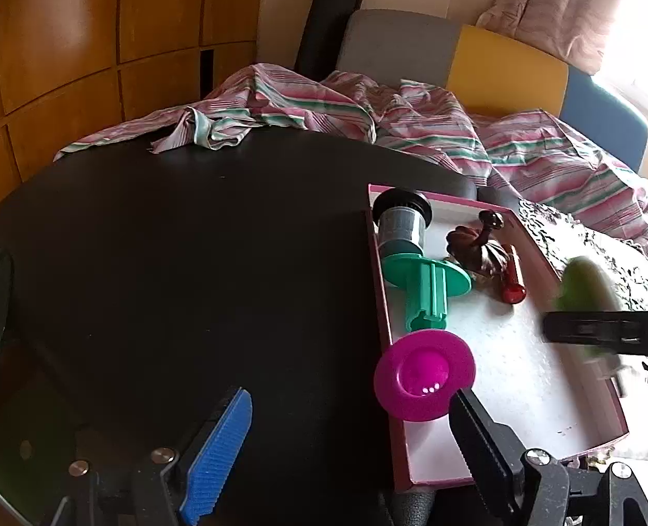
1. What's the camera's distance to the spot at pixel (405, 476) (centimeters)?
13 centimeters
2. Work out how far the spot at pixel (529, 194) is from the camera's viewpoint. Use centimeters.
61 centimeters
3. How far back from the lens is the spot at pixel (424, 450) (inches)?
6 inches
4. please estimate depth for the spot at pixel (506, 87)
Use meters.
0.77 meters
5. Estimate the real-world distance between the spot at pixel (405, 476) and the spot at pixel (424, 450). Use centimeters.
4 centimeters
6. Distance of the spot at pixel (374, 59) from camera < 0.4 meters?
nope
